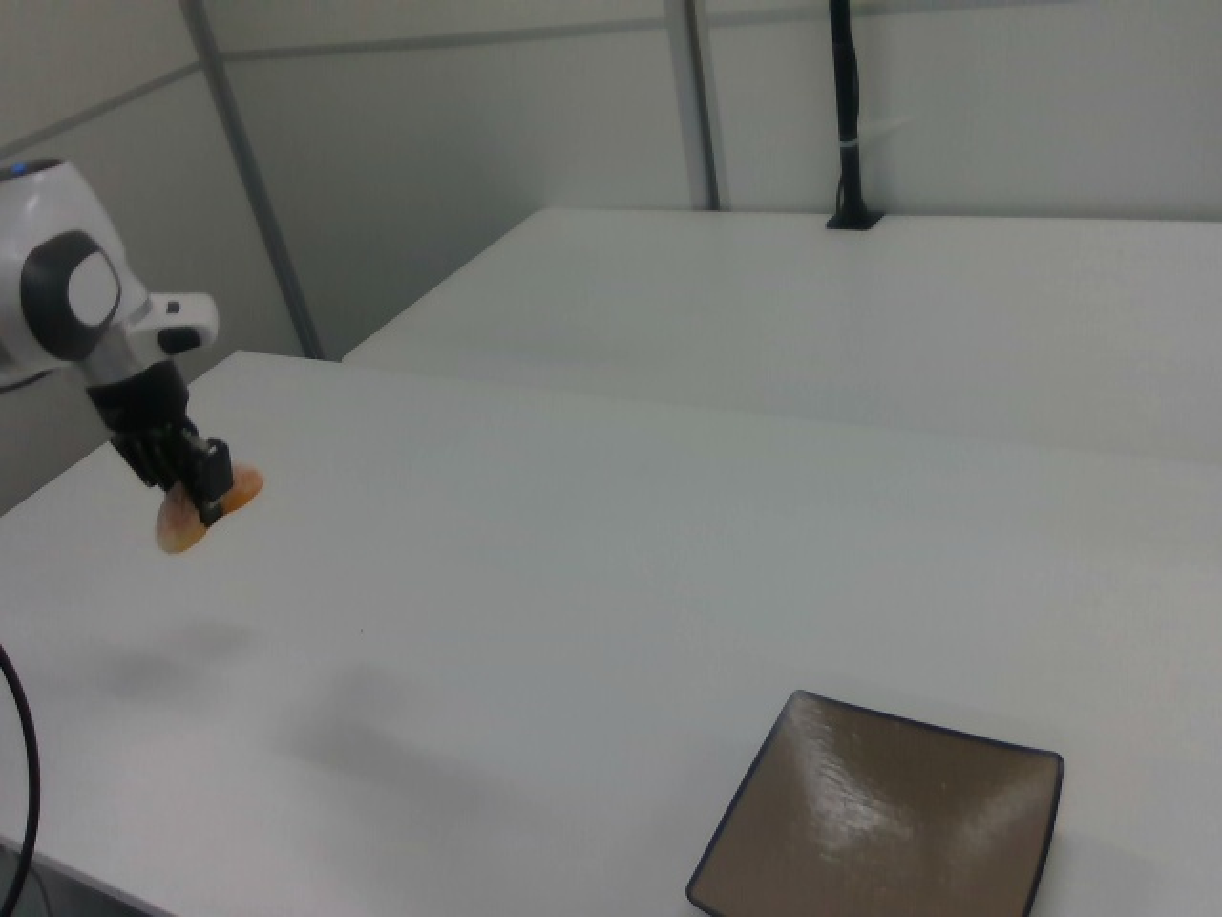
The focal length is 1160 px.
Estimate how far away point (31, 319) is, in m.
0.828
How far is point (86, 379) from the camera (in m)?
0.965
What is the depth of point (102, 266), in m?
0.886
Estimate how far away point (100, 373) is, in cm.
96.0
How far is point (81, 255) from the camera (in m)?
0.867
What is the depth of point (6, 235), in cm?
85.1
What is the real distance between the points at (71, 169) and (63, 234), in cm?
6.4
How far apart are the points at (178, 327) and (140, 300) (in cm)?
3.8
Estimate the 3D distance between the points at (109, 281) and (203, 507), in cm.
26.3
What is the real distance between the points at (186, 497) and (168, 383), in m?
0.139
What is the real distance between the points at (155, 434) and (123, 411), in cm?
4.8
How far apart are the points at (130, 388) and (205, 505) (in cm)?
14.5
